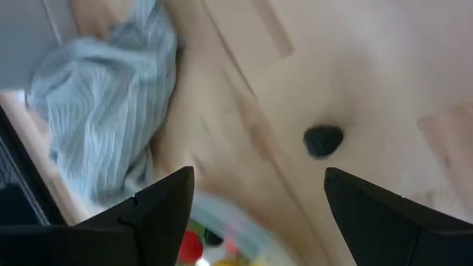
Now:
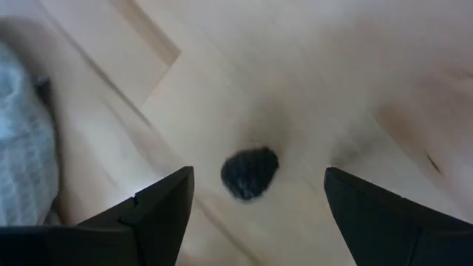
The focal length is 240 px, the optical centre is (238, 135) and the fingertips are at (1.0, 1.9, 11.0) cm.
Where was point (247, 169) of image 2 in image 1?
[325, 136]
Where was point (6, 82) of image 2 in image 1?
[162, 41]
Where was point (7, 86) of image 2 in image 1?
[162, 44]
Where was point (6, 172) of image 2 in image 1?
[143, 102]
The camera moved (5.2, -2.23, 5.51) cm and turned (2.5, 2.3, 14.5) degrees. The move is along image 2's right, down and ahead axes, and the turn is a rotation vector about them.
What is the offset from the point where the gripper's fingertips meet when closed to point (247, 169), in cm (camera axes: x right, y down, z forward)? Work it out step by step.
Same point in image 1: (325, 136)
Lens distortion: small
With the camera's turn undone = (325, 136) rotated by (-2.5, -2.3, -14.5) degrees = (313, 126)
Parallax in x = 313 - 247 = 66 px
Pixels from centre = 313 - 238 = 75 px
Depth = (focal length × move right - pixels from centre × move ahead) / parallax = (240 × 5.2 - 75 × 5.51) / 66 = (1248 - 413.25) / 66 = 834.75 / 66 = 12.6 cm
Right of the camera = (x - centre x) × depth / focal length = (247 - 238) × 12.6 / 240 = 0.5 cm
Down from the camera = (y - centre y) × depth / focal length = (169 - 135) × 12.6 / 240 = 1.8 cm
Offset = (right, down, depth) - fingertips = (0.5, 1.8, 12.6) - (1.0, 1.9, 11.0) = (-0.5, -0.1, 1.6) cm
Between the fingers? no
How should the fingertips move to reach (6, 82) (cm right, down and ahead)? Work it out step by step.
Same point in image 1: (162, 41)
Lens distortion: small
With the camera's turn undone = (162, 41) rotated by (-2.5, -2.3, -14.5) degrees = (133, 75)
Parallax in x = 133 - 6 = 127 px
Pixels from centre = 133 - 238 = -105 px
Depth = (focal length × move right - pixels from centre × move ahead) / parallax = (240 × 5.2 - (-105) × 5.51) / 127 = (1248 - (-578.55)) / 127 = 1826.55 / 127 = 14.4 cm
Right of the camera ≈ -14.1 cm
Down from the camera ≈ -3.2 cm
Offset = (right, down, depth) - fingertips = (-14.1, -3.2, 14.4) - (1.0, 1.9, 11.0) = (-15.1, -5.1, 3.4) cm
Between the fingers? no
